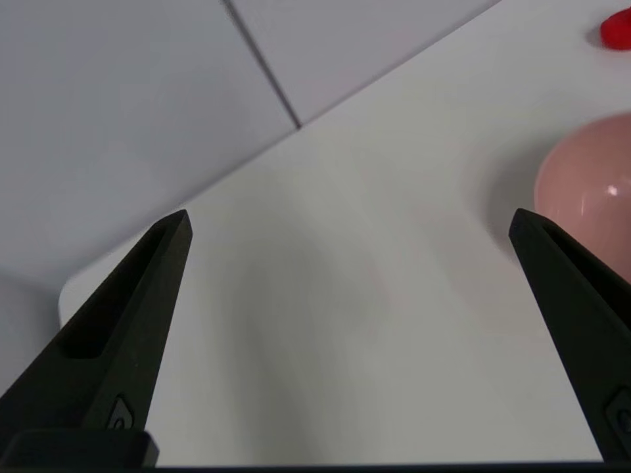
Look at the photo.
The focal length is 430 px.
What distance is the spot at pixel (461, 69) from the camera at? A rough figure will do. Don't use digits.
forty-seven centimetres
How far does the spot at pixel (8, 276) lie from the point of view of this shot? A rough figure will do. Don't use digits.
fifty-one centimetres
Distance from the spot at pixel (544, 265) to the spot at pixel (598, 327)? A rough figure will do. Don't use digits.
two centimetres
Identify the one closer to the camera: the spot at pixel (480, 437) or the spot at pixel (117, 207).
the spot at pixel (480, 437)
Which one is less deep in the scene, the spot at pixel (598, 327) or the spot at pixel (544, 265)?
the spot at pixel (598, 327)
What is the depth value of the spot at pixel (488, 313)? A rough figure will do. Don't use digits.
thirty-five centimetres
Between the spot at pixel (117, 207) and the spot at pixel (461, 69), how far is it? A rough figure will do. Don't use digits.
forty-three centimetres
